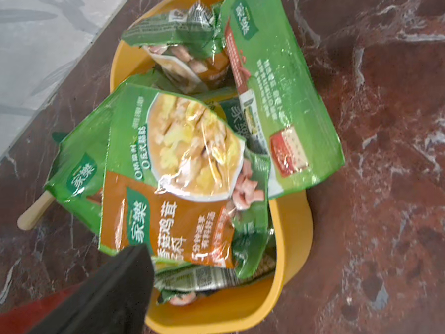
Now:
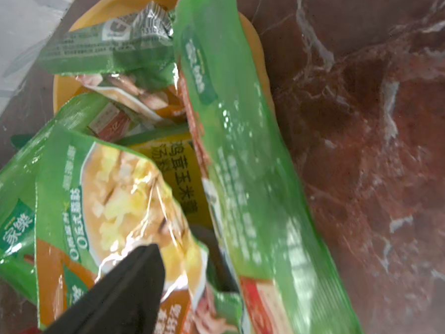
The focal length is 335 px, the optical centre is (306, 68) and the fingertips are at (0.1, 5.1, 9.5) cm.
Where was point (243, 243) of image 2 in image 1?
[273, 111]
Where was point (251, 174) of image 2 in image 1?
[279, 65]
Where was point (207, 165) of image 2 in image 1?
[247, 79]
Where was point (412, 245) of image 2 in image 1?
[377, 154]
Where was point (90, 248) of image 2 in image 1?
[151, 168]
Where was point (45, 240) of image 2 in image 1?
[113, 171]
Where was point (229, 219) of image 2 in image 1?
[263, 101]
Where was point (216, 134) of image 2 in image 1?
[256, 54]
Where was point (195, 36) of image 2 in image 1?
[243, 0]
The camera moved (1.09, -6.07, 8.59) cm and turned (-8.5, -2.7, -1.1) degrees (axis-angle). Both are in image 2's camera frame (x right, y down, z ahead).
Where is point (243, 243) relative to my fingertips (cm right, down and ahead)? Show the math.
Same point in image 1: (273, 111)
Lens distortion: small
Without the rotation = (273, 111) rotated by (8.5, 2.7, 1.1) degrees = (289, 61)
Disparity in y = 61 - 243 = -182 px
Pixels from centre = 61 - 68 = -7 px
Depth = (focal length · move down - pixels from centre · move ahead) / disparity = (335 · (-6.07) - (-7) · 8.59) / (-182) = (-2033.45 - (-60.13)) / (-182) = -1973.32 / (-182) = 10.8 cm
Right of the camera ≈ -2.0 cm
Down from the camera ≈ 5.3 cm
From the fingertips = (right, down, depth) - fingertips = (-2.0, 5.3, 10.8) - (0.1, 5.1, 9.5) = (-2.1, 0.2, 1.3) cm
If I closed now, would that point be between the fingertips? maybe
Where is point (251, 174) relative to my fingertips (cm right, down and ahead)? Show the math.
Same point in image 1: (279, 65)
Lens distortion: small
Without the rotation = (279, 65) rotated by (8.5, 2.7, 1.1) degrees = (295, 15)
Disparity in y = 15 - 174 = -159 px
Pixels from centre = 15 - 68 = -53 px
Depth = (focal length · move down - pixels from centre · move ahead) / disparity = (335 · (-6.07) - (-53) · 8.59) / (-159) = (-2033.45 - (-455.27)) / (-159) = -1578.18 / (-159) = 9.9 cm
Right of the camera ≈ -1.6 cm
Down from the camera ≈ 2.9 cm
From the fingertips = (right, down, depth) - fingertips = (-1.6, 2.9, 9.9) - (0.1, 5.1, 9.5) = (-1.7, -2.2, 0.4) cm
If I closed now, would that point be between the fingertips? maybe
